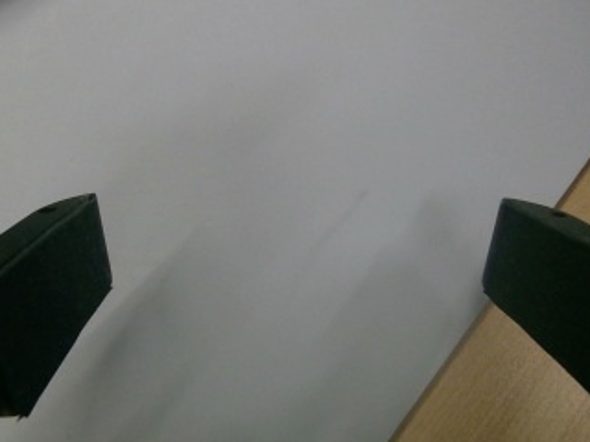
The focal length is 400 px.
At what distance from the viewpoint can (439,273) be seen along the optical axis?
11.9 centimetres

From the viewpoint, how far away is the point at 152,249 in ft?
0.389

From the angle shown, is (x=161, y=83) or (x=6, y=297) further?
(x=161, y=83)

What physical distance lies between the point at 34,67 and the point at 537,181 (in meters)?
0.184

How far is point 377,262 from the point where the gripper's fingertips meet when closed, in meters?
0.025

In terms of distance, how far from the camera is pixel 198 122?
0.451ft

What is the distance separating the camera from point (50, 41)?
0.497ft

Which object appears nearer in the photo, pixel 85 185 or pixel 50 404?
pixel 50 404

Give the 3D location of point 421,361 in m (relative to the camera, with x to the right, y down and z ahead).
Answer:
(0.033, 0.038, 0.109)

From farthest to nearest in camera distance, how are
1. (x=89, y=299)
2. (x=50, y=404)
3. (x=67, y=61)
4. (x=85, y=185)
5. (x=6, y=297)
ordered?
(x=67, y=61) → (x=85, y=185) → (x=50, y=404) → (x=89, y=299) → (x=6, y=297)

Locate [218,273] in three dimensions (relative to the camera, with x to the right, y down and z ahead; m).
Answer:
(-0.023, 0.015, 0.116)

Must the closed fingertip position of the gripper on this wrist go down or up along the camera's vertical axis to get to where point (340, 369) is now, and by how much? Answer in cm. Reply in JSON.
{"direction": "down", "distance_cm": 3.7}

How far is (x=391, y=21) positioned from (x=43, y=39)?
0.138 metres

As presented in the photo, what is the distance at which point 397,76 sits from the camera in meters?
0.148

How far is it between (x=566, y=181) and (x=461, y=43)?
6.4 centimetres

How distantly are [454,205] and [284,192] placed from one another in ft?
0.174

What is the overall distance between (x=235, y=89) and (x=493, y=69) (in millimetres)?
95

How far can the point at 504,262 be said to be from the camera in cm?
9.1

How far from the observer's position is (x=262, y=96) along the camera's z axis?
0.143 meters

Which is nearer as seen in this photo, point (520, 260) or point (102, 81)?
point (520, 260)

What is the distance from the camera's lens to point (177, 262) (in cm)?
11.7

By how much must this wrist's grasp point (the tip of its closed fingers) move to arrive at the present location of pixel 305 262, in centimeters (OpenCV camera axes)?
(0.0, 1.0, 0.7)

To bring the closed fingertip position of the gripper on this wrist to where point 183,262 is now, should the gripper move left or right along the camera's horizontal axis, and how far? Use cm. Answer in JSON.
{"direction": "left", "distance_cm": 3.6}

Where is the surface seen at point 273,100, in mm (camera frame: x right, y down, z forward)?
(-8, -43, 142)

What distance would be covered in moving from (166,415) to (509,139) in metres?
0.136

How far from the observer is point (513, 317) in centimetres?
8.9

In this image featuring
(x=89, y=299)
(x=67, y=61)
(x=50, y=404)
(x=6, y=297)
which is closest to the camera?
(x=6, y=297)
